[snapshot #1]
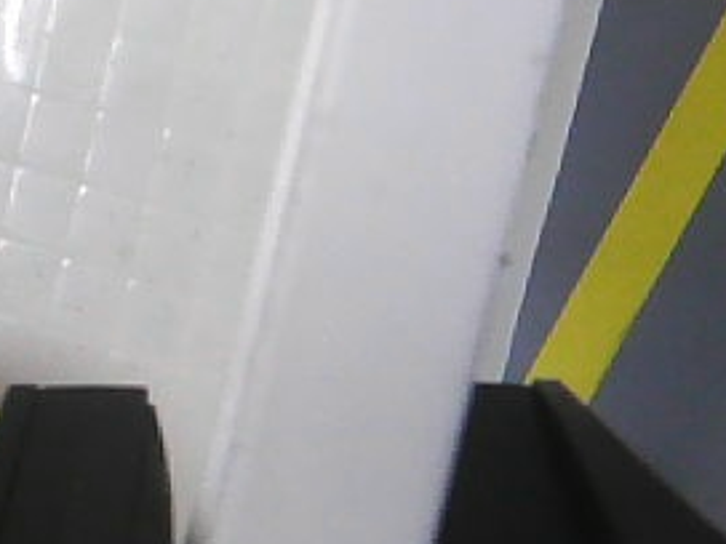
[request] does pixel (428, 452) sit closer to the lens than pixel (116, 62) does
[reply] yes
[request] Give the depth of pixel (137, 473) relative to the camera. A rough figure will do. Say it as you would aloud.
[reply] ten centimetres
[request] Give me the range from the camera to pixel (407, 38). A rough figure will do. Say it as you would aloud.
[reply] nine centimetres
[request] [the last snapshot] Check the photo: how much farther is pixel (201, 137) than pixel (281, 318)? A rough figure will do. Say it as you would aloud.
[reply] twenty-three centimetres
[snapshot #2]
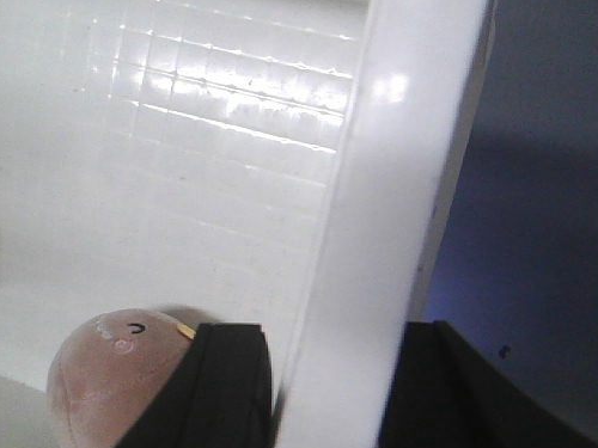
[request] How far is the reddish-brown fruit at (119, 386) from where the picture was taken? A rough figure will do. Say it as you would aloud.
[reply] twenty-six centimetres
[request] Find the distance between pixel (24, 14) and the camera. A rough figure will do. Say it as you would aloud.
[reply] thirty-five centimetres
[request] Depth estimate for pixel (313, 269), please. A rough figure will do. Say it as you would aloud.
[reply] nine centimetres
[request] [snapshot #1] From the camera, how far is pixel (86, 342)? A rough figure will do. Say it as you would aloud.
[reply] thirty-three centimetres
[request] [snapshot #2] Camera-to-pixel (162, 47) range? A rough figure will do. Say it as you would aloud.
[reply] thirty-three centimetres
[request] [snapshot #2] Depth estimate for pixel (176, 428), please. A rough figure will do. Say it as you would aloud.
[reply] eight centimetres
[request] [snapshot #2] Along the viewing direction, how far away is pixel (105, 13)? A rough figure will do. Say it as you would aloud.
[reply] thirty-four centimetres
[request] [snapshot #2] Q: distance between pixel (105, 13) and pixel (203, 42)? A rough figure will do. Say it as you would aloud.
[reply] six centimetres
